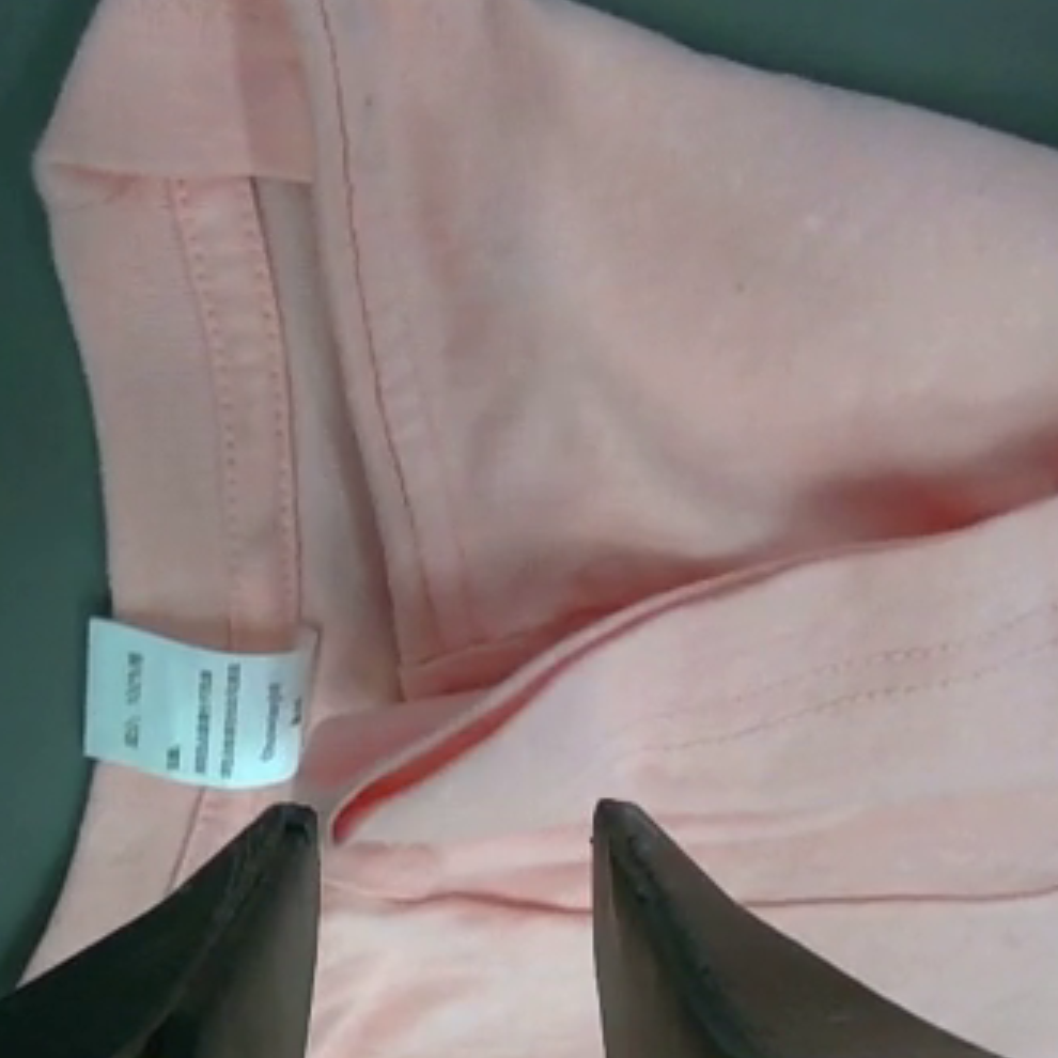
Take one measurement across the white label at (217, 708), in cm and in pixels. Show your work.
True size ≈ 3.3 cm
Opposite edges: (86, 699), (303, 714)
Size in pixels = √((303 - 86)² + (714 - 699)²) = 218 px
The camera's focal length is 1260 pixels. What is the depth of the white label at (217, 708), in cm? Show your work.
Depth = focal length · true size / size in pixels = 1260 · 3.3 / 218 = 19.1 cm
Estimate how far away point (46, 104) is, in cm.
15.6
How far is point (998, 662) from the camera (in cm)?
19.5
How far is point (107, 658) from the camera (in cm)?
18.8
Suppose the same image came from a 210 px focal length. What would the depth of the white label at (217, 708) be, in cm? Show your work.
Depth = focal length · true size / size in pixels = 210 · 3.3 / 218 = 3.2 cm
